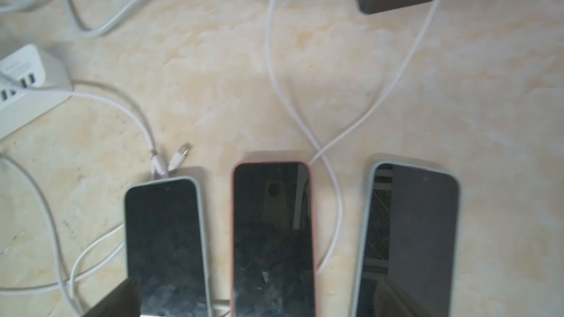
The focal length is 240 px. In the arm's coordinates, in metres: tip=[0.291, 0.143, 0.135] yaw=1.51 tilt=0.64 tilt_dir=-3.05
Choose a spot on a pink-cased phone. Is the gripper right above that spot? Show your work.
Pink-cased phone: pixel (272, 244)
Going straight down, the gripper lands at: (275, 228)
Gap right in the image: about -0.002 m
Gap up in the image: about -0.012 m
Image right, in the arm's axes = (cos(yaw), sin(yaw)) = (cos(1.51), sin(1.51)) = (0.061, 0.998)
Image up, in the arm's axes = (-sin(yaw), cos(yaw)) = (-0.998, 0.061)
Move = gap right * image right + gap up * image up = -0.002 * (0.061, 0.998) + (-0.012) * (-0.998, 0.061) = (0.012, -0.003) m
New position = tip + move = (0.291, 0.143) + (0.012, -0.003) = (0.303, 0.140) m
Distance to move = sqrt(0.012^2 + (-0.003)^2) = 0.012 m
Lined up (within 0.02 m)? 0.012 < 0.02, so yes
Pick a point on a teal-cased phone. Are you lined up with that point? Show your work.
Teal-cased phone: pixel (165, 244)
Going straight down, the gripper lands at: (275, 228)
Gap right in the image: about -0.099 m
Gap up in the image: about -0.016 m
Image right, in the arm's axes = (cos(yaw), sin(yaw)) = (cos(1.51), sin(1.51)) = (0.061, 0.998)
Image up, in the arm's axes = (-sin(yaw), cos(yaw)) = (-0.998, 0.061)
Move = gap right * image right + gap up * image up = -0.099 * (0.061, 0.998) + (-0.016) * (-0.998, 0.061) = (0.010, -0.100) m
New position = tip + move = (0.291, 0.143) + (0.010, -0.100) = (0.301, 0.043) m
Distance to move = sqrt(0.010^2 + (-0.100)^2) = 0.100 m
Lined up (within 0.02 m)? 0.100 >= 0.02, so no
